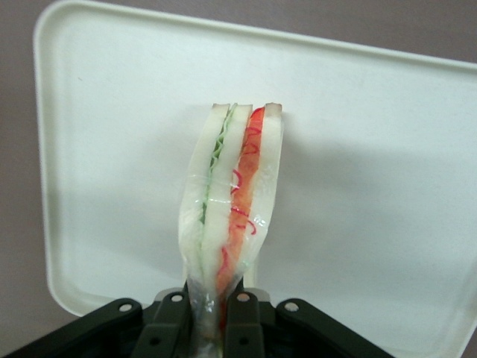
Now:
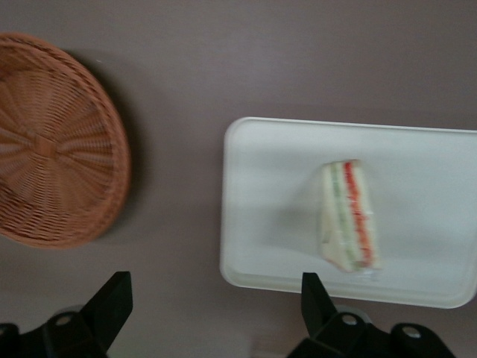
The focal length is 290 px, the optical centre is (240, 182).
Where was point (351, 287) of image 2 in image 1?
hidden
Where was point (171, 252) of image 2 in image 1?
out of view
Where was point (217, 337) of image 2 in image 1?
out of view
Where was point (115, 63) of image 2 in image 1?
out of view
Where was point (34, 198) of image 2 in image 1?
out of view
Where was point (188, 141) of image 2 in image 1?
out of view
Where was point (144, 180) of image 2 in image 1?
out of view
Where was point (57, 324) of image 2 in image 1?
on the gripper
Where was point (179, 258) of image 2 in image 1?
out of view
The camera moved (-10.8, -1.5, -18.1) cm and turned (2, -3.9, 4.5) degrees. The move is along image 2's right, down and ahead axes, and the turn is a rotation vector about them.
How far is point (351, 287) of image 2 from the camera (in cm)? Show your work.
Match in image 1: hidden, so can't triangulate
Depth by eye ≈ 44.9 cm
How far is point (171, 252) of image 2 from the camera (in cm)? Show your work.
Match in image 1: out of view, so can't triangulate
Depth by eye ≈ 47.1 cm
